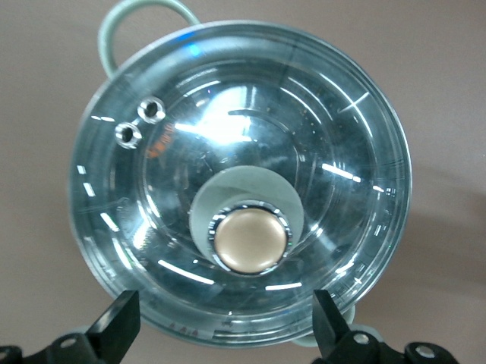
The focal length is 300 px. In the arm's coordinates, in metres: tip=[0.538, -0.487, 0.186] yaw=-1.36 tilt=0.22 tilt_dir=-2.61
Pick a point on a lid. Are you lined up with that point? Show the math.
Lid: at (222, 98)
Where the gripper would land: (224, 191)
Error right in the picture: about 0.001 m
Error up in the picture: about 0.106 m
Picture right, in the arm's axes = (cos(yaw), sin(yaw)) = (cos(-1.36), sin(-1.36)) = (0.209, -0.978)
Picture up, in the arm's axes = (-sin(yaw), cos(yaw)) = (0.978, 0.209)
Move = error right * picture right + error up * picture up = 0.001 * (0.209, -0.978) + 0.106 * (0.978, 0.209) = (0.104, 0.021) m
Target = tip + move = (0.538, -0.487) + (0.104, 0.021) = (0.642, -0.466) m
Distance to move = sqrt(0.104^2 + 0.021^2) = 0.106 m
Lined up (within 0.02 m)? 0.106 >= 0.02, so no
